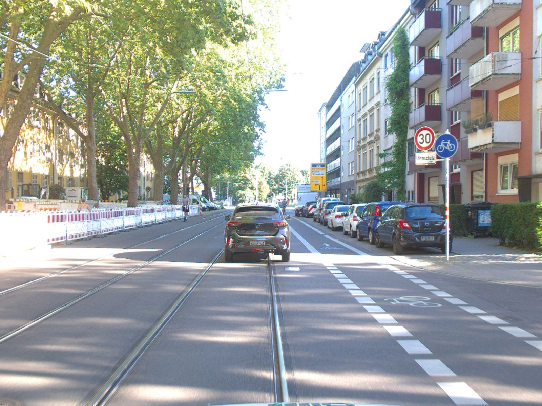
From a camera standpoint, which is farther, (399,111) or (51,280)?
(399,111)

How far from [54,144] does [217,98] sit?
1793 cm

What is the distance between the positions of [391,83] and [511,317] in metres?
34.8

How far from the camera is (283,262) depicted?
13.6m

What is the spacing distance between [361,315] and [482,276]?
497 centimetres

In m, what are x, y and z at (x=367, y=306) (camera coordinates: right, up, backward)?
(1.41, -1.43, -7.96)

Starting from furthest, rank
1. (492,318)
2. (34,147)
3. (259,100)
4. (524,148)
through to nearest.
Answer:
(259,100), (34,147), (524,148), (492,318)

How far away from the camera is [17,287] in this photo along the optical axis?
968 cm

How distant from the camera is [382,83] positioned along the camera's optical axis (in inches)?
1947

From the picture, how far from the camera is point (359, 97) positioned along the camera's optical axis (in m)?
62.0

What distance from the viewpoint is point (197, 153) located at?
7591 centimetres

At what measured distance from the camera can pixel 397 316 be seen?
7.33 m

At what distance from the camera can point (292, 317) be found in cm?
725

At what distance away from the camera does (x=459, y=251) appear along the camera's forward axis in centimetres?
1622

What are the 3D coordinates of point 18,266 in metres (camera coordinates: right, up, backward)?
(-5.73, -1.38, -12.57)

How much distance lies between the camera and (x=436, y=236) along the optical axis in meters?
15.8

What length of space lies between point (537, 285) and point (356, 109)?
54842 millimetres

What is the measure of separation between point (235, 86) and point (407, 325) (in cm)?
5034

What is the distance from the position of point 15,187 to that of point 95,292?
44.2 meters

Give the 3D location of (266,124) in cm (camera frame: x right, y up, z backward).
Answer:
(-52, 901, -6578)

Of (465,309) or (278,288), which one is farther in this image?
(278,288)

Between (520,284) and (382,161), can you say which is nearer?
(520,284)

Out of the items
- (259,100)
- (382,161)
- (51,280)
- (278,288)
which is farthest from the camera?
(259,100)
